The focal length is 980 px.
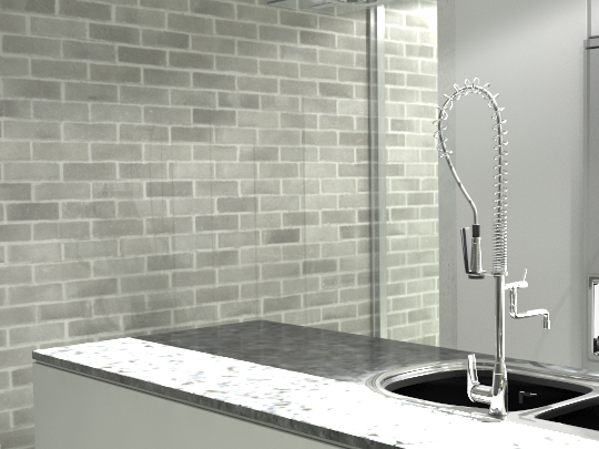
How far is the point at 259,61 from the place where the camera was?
505 cm

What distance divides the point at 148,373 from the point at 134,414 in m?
0.12

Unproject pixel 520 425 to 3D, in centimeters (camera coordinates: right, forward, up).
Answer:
(47, 204, -42)

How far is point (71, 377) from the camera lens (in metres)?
2.92

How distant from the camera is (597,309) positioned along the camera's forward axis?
12.1 feet

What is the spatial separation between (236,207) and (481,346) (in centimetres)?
149

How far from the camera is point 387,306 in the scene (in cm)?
551

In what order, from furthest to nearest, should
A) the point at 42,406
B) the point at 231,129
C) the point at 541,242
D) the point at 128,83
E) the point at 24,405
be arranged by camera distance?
the point at 231,129 → the point at 128,83 → the point at 24,405 → the point at 541,242 → the point at 42,406

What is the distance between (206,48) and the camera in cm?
484

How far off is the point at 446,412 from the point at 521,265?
1931 mm

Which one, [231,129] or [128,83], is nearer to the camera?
[128,83]

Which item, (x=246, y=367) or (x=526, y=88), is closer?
(x=246, y=367)

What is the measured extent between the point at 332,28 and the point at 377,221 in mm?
1096

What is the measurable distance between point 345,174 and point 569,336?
6.43 ft

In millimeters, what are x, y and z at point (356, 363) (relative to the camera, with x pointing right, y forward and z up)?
(162, 2780, -393)

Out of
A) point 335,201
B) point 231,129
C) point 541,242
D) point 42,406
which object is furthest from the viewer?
point 335,201

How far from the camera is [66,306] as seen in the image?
4.40 m

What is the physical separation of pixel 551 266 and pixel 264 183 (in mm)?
1742

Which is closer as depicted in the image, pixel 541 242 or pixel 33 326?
pixel 541 242

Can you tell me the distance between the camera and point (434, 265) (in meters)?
5.22

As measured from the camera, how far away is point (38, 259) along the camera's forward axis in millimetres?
4308

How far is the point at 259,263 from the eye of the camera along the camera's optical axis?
5.08 meters

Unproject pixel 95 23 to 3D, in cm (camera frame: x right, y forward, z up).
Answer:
(-90, 446, 89)
